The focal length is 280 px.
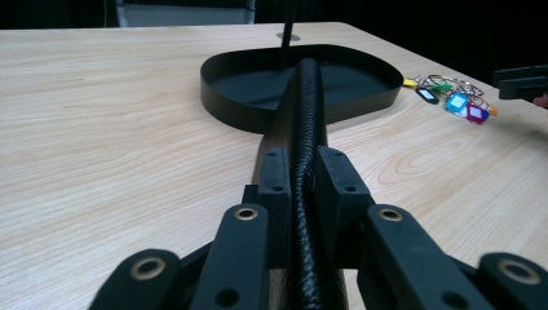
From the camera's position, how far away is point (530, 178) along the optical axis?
0.302 meters

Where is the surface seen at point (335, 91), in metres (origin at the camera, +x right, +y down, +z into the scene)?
(0.087, -0.091, 0.398)

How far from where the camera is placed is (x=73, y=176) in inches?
8.17

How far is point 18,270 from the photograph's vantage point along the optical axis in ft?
0.500

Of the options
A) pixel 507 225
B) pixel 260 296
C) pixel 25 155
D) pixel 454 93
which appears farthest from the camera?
pixel 454 93

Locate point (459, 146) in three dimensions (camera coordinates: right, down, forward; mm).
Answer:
(221, -10, 332)

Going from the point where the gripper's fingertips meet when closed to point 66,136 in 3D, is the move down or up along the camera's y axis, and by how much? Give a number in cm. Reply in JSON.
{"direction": "up", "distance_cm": 2.4}

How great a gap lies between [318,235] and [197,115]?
238 mm

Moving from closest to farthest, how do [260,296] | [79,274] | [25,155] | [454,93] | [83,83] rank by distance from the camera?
[260,296] → [79,274] → [25,155] → [83,83] → [454,93]

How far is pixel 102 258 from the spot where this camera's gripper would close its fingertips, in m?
0.133

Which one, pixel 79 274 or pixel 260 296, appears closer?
pixel 260 296

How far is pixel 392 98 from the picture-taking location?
37.6cm

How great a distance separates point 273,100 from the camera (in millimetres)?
351

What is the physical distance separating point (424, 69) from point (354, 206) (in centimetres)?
57.5

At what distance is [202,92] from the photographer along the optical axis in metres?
0.305

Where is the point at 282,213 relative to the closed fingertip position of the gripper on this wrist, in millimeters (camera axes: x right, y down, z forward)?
(-7, 8, -37)

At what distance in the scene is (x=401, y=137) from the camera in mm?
329

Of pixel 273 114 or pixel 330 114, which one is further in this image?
pixel 330 114

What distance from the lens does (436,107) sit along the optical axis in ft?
1.341

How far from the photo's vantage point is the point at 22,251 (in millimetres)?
160

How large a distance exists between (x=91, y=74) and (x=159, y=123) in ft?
0.438

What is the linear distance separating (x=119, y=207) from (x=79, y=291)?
5.8 centimetres

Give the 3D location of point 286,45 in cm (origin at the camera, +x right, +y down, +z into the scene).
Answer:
(1.7, -15.6, 39.8)

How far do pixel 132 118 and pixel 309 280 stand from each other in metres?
0.257

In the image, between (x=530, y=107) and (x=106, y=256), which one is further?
(x=530, y=107)

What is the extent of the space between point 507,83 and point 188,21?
5.155 ft

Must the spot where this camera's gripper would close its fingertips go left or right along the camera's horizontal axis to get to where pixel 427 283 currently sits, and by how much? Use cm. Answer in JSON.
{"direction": "right", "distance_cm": 1.7}
